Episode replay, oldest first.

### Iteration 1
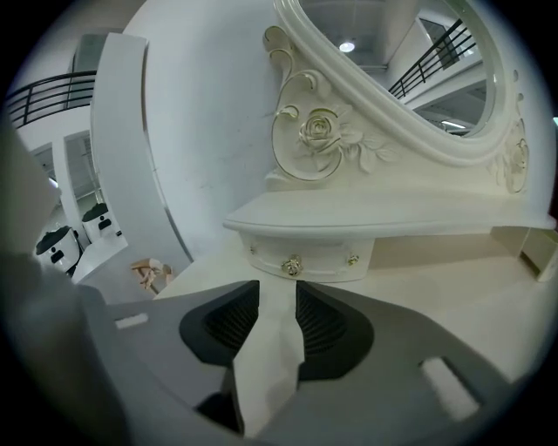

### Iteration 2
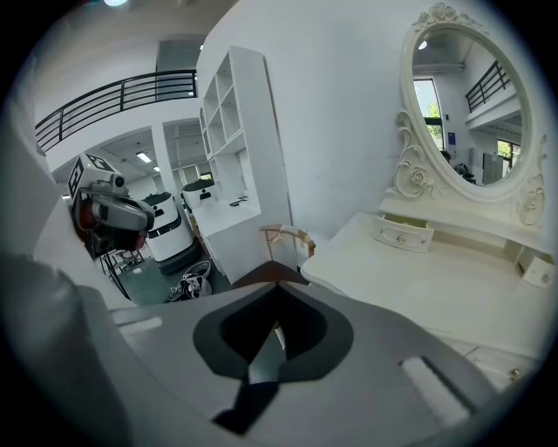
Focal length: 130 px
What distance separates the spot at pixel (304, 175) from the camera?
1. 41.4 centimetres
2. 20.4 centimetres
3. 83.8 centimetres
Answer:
3
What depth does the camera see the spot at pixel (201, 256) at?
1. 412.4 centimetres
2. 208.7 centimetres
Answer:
2
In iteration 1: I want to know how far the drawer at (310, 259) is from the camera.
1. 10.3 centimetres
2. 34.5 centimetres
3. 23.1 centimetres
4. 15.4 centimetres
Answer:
4
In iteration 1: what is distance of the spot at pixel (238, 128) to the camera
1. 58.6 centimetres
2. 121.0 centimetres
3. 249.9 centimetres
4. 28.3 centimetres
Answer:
4
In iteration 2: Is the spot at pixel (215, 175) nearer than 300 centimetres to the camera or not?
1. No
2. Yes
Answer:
2
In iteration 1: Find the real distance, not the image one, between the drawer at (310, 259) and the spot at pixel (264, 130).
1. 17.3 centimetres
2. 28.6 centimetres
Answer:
2
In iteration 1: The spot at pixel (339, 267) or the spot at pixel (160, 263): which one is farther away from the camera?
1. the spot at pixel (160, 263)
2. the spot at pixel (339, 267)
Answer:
1
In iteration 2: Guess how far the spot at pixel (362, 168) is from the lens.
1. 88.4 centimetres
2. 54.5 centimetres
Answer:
2
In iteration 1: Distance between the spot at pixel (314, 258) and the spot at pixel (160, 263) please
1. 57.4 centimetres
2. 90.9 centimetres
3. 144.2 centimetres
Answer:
1
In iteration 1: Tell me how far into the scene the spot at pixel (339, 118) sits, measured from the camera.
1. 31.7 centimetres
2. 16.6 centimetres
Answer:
2
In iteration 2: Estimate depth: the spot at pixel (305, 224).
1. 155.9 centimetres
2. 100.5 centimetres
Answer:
2
